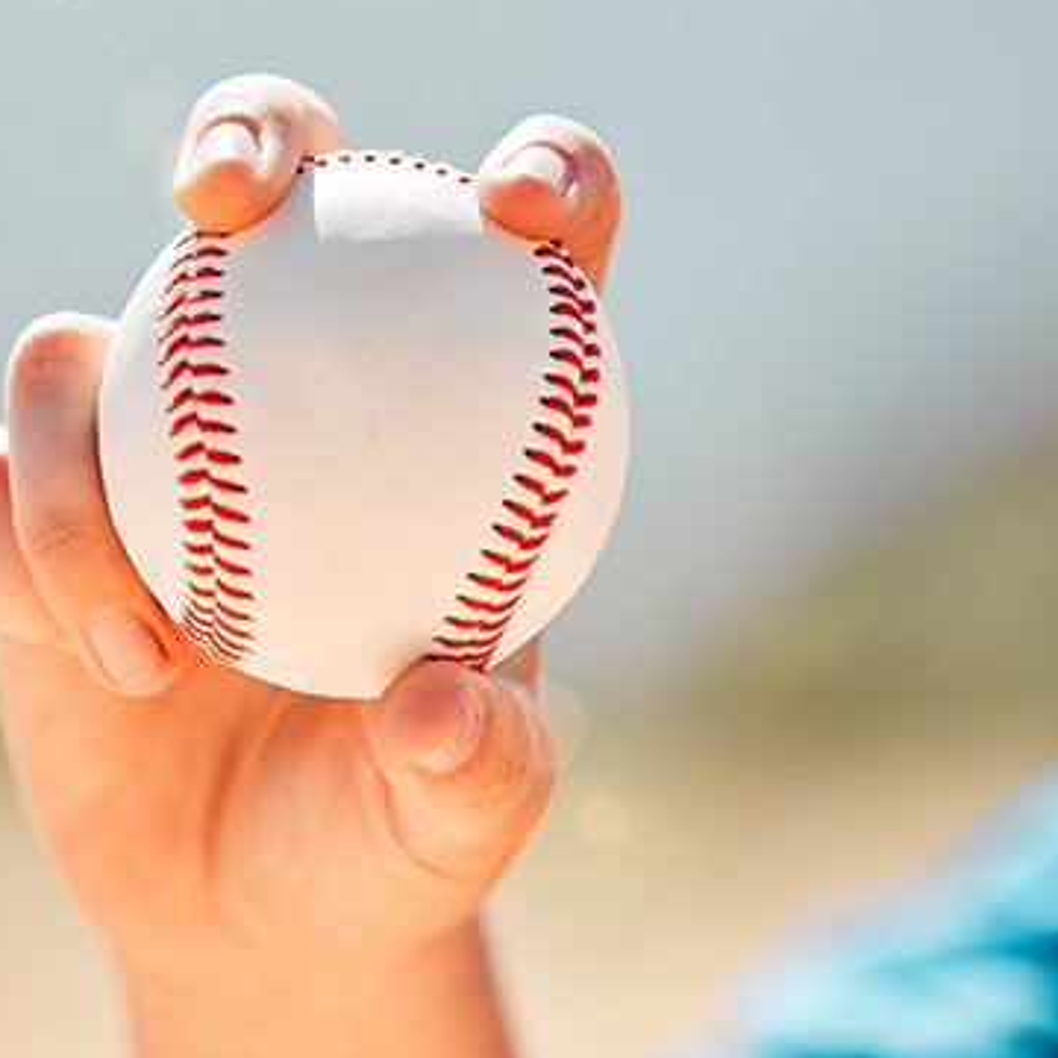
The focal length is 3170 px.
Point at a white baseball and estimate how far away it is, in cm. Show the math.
Position in the image: (362, 430)
Endpoints: (168, 606), (562, 248)
Size in the image = sqrt((562 - 168)**2 + (606 - 248)**2) = 532 px
Real size ~ 7.3 cm
Distance = focal length * real size / size in the image = 3170 * 7.3 / 532 = 43.5 cm
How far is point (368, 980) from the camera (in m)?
0.470
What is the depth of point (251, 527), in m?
0.433
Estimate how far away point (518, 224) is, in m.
0.438
